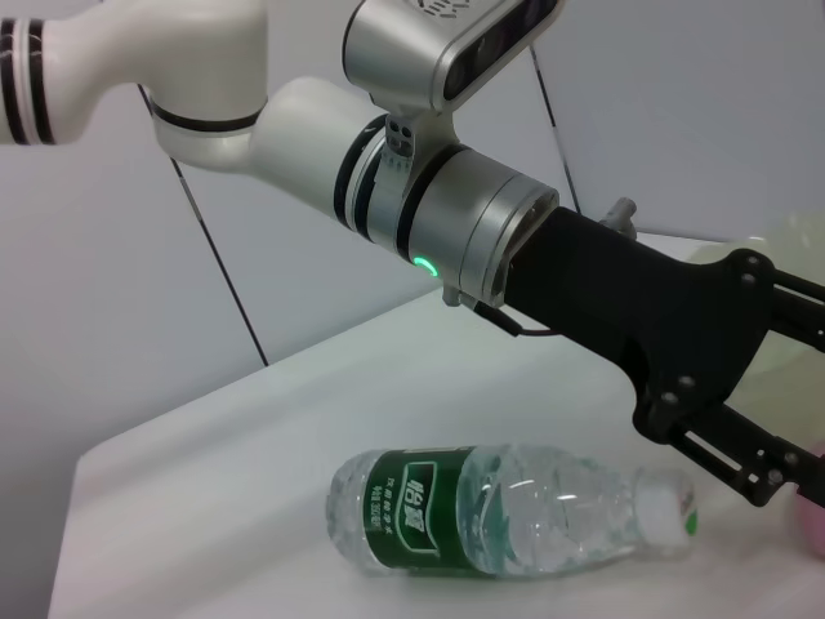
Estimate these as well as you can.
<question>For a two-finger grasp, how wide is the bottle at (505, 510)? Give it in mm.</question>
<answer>58</answer>
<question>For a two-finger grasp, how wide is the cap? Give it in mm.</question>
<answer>25</answer>
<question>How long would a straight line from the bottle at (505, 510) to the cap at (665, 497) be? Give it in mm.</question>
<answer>69</answer>
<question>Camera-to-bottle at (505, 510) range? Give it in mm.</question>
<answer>350</answer>
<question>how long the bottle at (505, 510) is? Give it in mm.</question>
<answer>179</answer>
